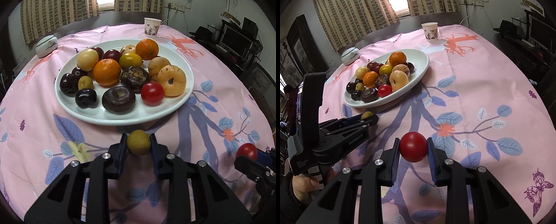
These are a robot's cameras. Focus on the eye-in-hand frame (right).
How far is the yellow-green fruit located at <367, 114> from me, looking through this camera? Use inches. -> Along the camera's viewing axis, the yellow-green fruit located at <367, 114> is 7.8 inches out.
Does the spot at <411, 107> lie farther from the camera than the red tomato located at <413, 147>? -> Yes
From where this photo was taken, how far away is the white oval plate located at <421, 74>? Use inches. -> The camera's distance to the white oval plate located at <421, 74> comes out to 8.3 inches.
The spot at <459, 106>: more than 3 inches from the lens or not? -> Yes
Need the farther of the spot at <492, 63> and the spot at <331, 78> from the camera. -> Comparing the spot at <331, 78> and the spot at <492, 63>, the more distant object is the spot at <331, 78>.
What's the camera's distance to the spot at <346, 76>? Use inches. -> The range from the camera to the spot at <346, 76> is 16.8 inches.
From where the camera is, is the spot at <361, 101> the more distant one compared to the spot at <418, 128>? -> Yes
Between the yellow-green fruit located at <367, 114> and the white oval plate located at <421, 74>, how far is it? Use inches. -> Straight-line distance, the white oval plate located at <421, 74> to the yellow-green fruit located at <367, 114>: 5.2 inches.
